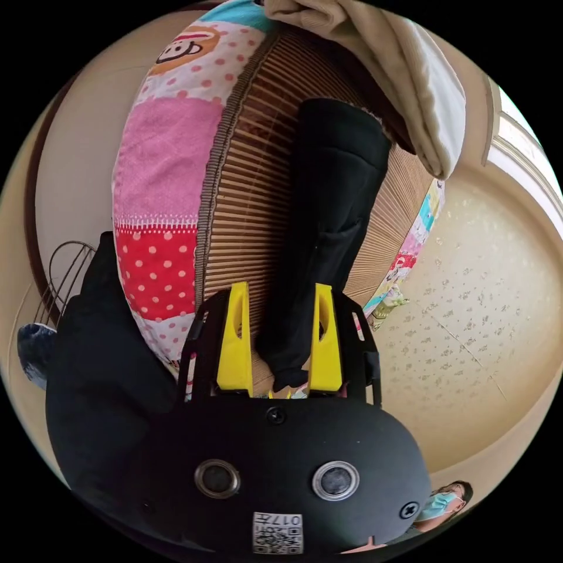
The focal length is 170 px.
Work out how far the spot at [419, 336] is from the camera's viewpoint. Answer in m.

1.106 m.

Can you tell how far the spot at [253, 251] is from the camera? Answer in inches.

7.6 in.

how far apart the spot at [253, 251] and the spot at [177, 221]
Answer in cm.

9.3 cm.

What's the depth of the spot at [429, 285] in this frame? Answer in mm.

1012 mm.

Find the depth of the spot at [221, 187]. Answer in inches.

5.1 in.

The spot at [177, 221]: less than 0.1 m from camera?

No.

